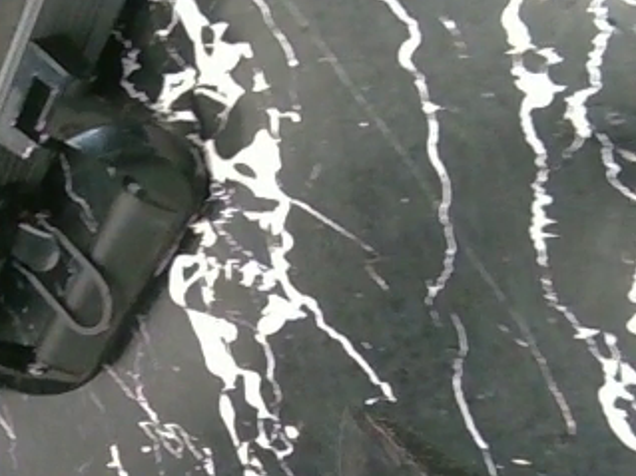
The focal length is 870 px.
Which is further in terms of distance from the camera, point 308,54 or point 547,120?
point 308,54

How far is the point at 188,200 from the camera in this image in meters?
0.28

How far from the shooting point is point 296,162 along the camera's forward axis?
0.28 meters

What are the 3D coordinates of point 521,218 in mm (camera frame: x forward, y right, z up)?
(252, 55, 5)

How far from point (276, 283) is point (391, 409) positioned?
2.22 inches

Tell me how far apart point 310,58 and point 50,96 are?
0.08 metres

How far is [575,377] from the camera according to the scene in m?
0.26

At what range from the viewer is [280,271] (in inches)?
11.48

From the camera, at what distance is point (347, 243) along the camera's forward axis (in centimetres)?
27.8

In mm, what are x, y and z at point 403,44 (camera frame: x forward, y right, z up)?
(254, 23, 53)

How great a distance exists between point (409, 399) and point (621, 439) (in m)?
0.06

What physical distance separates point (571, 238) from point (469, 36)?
0.199ft

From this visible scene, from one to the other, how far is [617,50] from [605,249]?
5.1 centimetres

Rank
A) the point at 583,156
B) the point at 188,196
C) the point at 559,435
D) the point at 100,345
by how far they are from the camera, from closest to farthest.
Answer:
the point at 583,156, the point at 559,435, the point at 188,196, the point at 100,345

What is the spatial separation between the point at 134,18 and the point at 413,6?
0.316 feet

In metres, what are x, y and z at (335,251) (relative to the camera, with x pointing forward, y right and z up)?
(0.281, 0.005, -0.005)

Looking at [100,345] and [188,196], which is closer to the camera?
[188,196]

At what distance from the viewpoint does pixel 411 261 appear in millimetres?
270

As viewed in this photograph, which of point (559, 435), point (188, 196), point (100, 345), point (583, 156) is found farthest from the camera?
point (100, 345)

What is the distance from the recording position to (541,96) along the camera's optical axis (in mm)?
242

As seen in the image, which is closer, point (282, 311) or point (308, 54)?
point (308, 54)

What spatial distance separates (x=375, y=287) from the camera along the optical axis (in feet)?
0.91

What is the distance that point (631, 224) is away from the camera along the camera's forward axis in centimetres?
24.1
